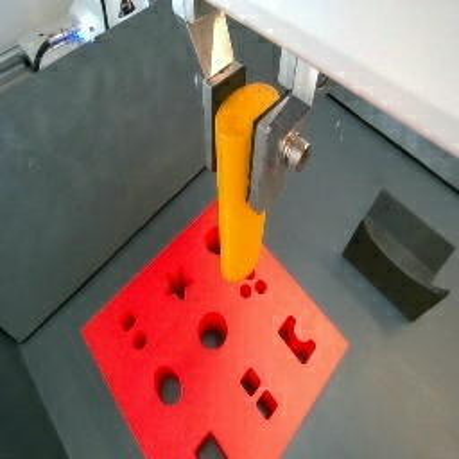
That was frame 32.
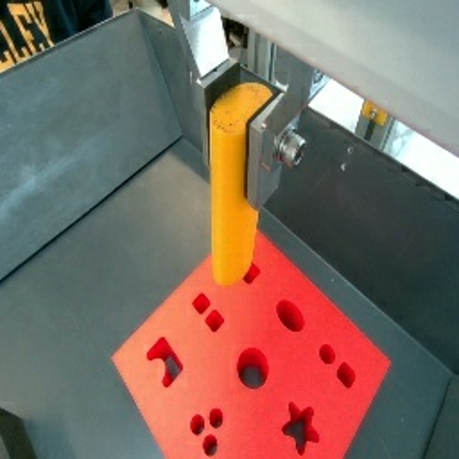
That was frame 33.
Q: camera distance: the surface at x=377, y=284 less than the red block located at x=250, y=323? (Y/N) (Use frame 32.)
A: N
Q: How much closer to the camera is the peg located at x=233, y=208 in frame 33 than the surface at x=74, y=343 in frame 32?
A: 235 mm
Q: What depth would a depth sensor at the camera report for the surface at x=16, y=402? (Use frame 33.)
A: 352 mm
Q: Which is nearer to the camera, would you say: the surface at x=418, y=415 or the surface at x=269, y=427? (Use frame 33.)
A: the surface at x=269, y=427
